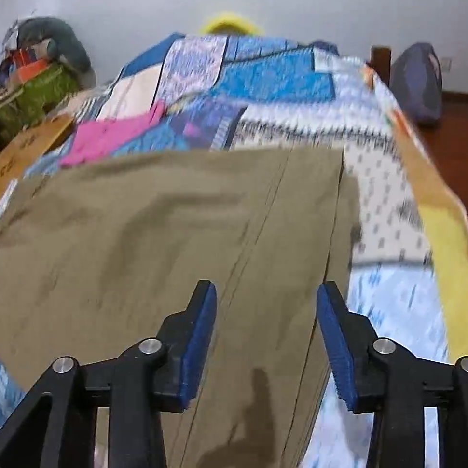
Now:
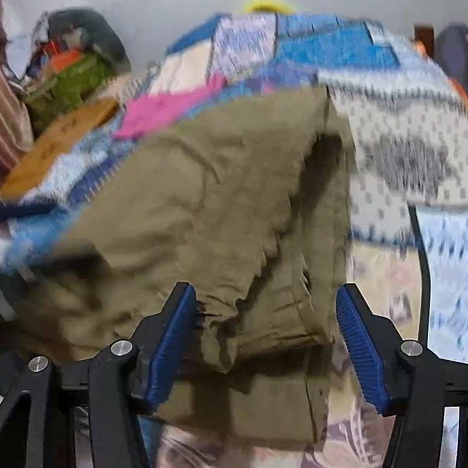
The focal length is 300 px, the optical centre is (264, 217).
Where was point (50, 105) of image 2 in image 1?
[16, 115]
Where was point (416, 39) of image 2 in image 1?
[370, 62]
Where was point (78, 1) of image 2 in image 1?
[50, 10]
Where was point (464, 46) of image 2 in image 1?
[427, 65]
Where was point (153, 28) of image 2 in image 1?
[118, 40]
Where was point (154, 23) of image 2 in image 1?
[119, 36]
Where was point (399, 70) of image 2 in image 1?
[333, 103]
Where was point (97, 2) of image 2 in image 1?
[67, 12]
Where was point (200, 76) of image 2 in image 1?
[146, 100]
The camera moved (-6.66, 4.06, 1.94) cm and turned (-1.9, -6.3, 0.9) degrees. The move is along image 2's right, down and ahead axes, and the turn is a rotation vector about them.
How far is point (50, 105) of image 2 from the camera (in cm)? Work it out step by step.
Same point in image 1: (16, 115)
Lens distortion: too large to triangulate
Depth ≈ 131.7 cm
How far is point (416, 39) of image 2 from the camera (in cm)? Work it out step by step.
Same point in image 1: (370, 62)
Lens distortion: too large to triangulate
Depth ≈ 80.1 cm
